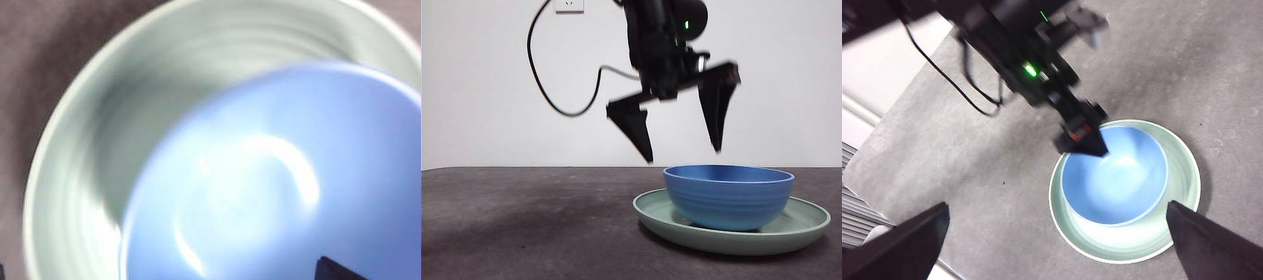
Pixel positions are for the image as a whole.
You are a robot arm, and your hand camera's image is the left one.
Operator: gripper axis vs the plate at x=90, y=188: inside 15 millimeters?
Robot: nope
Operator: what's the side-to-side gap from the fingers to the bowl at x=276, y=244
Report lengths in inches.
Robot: 2.2 inches to the right.
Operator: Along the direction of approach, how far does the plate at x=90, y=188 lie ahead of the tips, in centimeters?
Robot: About 6.4 centimeters along the axis.
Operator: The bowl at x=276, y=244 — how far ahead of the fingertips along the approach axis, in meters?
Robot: Roughly 0.079 meters ahead of the tips.
